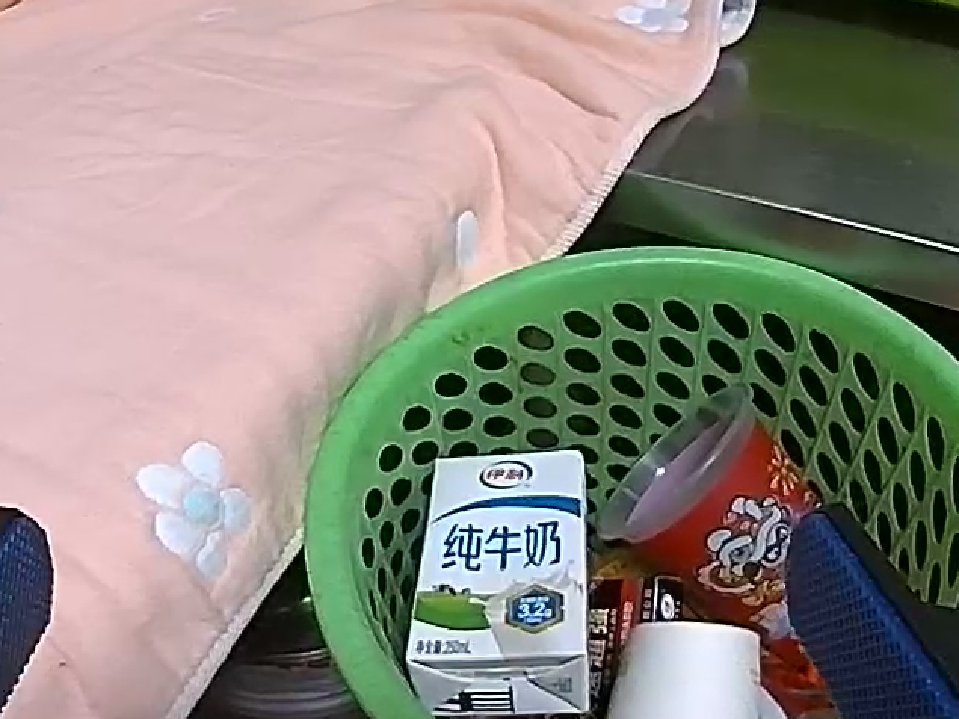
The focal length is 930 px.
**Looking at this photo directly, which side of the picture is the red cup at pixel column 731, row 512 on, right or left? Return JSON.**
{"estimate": "right"}

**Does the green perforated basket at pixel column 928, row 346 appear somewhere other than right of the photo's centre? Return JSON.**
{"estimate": "no"}

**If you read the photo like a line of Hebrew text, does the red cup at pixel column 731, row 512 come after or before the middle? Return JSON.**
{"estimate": "before"}

